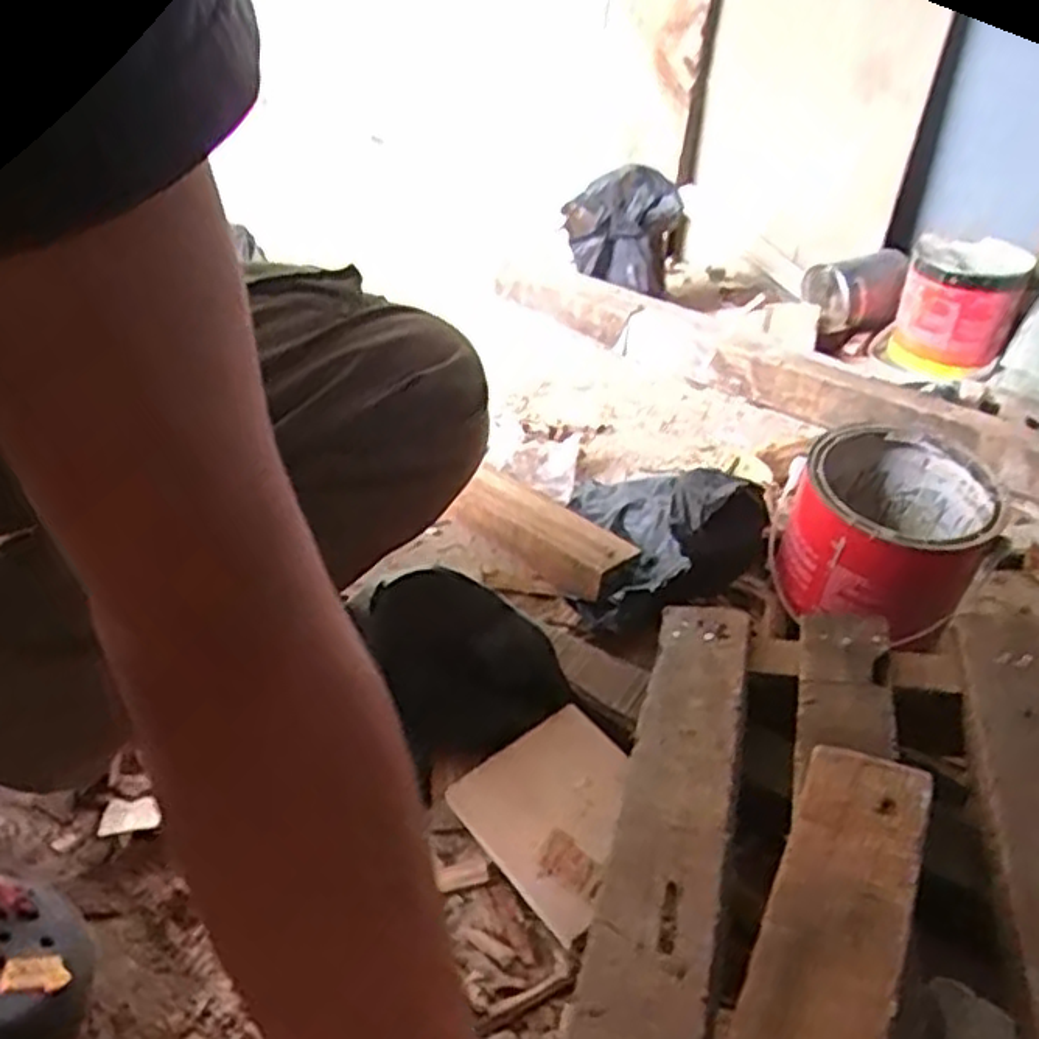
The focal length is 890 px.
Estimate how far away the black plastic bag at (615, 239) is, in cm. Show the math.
Endpoints: (636, 163), (636, 292)
Actual size ~ 18.8 cm
Size in pixels = 292 - 163 = 129 px
Distance = focal length * actual size / size in pixels = 890 * 18.8 / 129 = 129.7 cm
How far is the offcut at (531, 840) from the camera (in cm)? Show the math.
Endpoints: (460, 778), (588, 929)
Actual size ~ 13.0 cm
Size in pixels = sqrt((588 - 460)**2 + (929 - 778)**2) = 198 px
Distance = focal length * actual size / size in pixels = 890 * 13.0 / 198 = 58.4 cm
